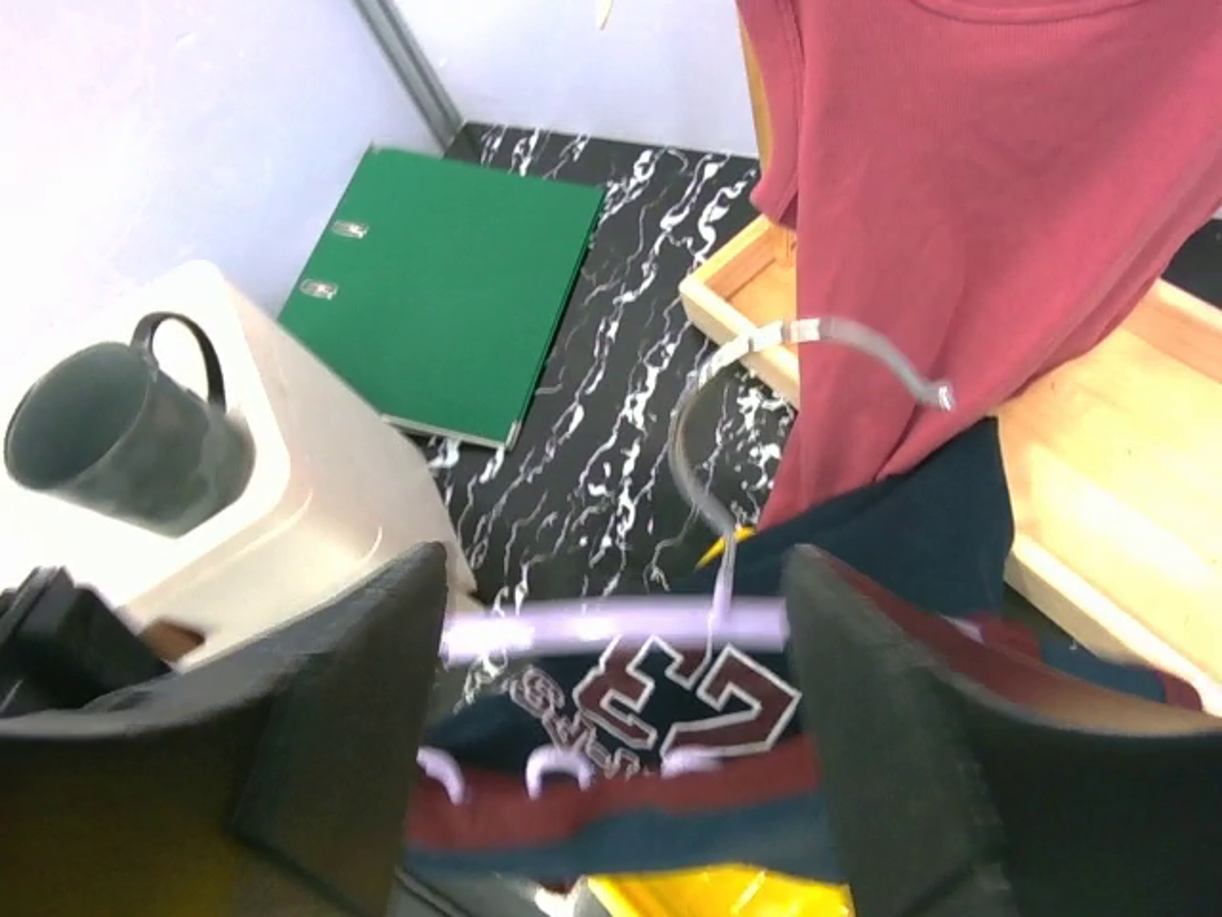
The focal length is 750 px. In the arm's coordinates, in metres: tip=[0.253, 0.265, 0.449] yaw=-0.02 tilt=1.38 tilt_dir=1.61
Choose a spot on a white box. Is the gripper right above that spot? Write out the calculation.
White box: pixel (289, 497)
Where the gripper would land: (802, 786)
Error right in the image ≈ -0.254 m
Error up in the image ≈ 0.140 m
Image right, in the arm's axes = (cos(yaw), sin(yaw)) = (cos(-0.02), sin(-0.02)) = (1.000, -0.020)
Image up, in the arm's axes = (-sin(yaw), cos(yaw)) = (0.020, 1.000)
Move = error right × image right + error up × image up = -0.254 × (1.000, -0.020) + 0.140 × (0.020, 1.000) = (-0.251, 0.145) m
New position = tip + move = (0.253, 0.265) + (-0.251, 0.145) = (0.002, 0.410) m
Distance to move = √((-0.251)² + 0.145²) = 0.290 m
Lined up (within 0.02 m)? 0.290 ≥ 0.02, so no
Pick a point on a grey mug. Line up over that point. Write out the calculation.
Grey mug: pixel (125, 430)
Where the gripper would land: (802, 786)
Error right in the image ≈ -0.291 m
Error up in the image ≈ 0.144 m
Image right, in the arm's axes = (cos(yaw), sin(yaw)) = (cos(-0.02), sin(-0.02)) = (1.000, -0.020)
Image up, in the arm's axes = (-sin(yaw), cos(yaw)) = (0.020, 1.000)
Move = error right × image right + error up × image up = -0.291 × (1.000, -0.020) + 0.144 × (0.020, 1.000) = (-0.288, 0.150) m
New position = tip + move = (0.253, 0.265) + (-0.288, 0.150) = (-0.035, 0.415) m
Distance to move = √((-0.288)² + 0.150²) = 0.325 m
Lined up before the move (within 0.02 m)? 0.325 ≥ 0.02, so no
